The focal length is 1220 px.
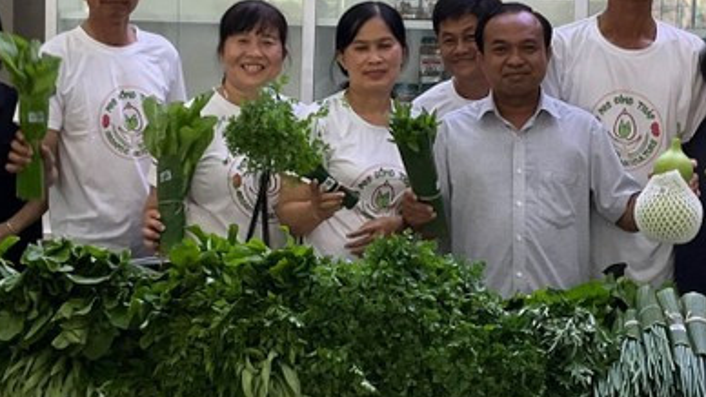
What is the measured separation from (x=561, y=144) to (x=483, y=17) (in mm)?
441

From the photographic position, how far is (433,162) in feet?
8.36

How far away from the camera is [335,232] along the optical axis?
109 inches

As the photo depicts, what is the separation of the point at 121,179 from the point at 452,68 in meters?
0.91

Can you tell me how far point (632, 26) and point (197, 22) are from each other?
186cm

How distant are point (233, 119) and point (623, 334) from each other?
0.89 metres

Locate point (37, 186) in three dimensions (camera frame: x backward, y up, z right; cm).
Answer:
(-291, 3, -74)

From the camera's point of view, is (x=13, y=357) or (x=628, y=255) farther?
(x=628, y=255)

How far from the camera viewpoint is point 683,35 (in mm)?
3068

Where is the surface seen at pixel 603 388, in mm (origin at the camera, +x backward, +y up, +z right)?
(-1882, -298, 392)

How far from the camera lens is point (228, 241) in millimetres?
2096

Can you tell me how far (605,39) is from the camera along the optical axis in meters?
3.06

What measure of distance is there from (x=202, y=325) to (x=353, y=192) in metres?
0.72

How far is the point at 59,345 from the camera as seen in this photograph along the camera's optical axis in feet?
6.55

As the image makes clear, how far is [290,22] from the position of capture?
4.33 meters

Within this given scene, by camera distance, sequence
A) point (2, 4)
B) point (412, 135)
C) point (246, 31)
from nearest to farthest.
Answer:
point (412, 135)
point (246, 31)
point (2, 4)

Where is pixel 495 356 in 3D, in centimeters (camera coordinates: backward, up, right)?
(-192, -25, 23)

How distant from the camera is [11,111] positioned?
134 inches

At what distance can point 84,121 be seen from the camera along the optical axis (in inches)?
126

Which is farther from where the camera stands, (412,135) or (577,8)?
(577,8)

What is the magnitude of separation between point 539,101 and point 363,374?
989mm

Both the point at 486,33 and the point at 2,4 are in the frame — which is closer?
the point at 486,33

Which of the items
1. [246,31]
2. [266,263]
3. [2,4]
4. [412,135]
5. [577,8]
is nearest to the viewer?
[266,263]
